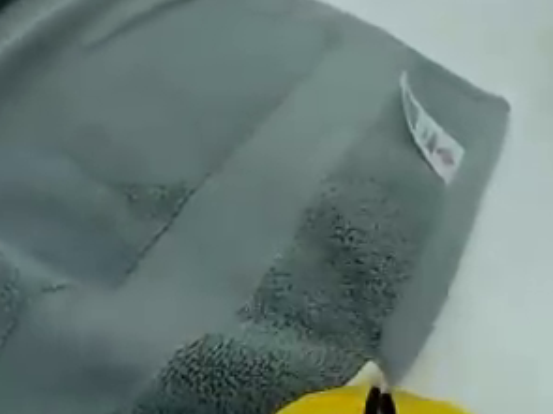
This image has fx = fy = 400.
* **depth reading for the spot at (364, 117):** 17.0 cm
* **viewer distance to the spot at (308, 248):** 14.0 cm
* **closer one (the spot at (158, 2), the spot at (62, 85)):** the spot at (62, 85)
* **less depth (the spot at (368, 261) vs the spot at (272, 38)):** the spot at (368, 261)
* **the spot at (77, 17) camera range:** 21.0 cm
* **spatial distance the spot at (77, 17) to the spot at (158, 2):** 5.5 cm
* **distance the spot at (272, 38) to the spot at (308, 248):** 12.1 cm
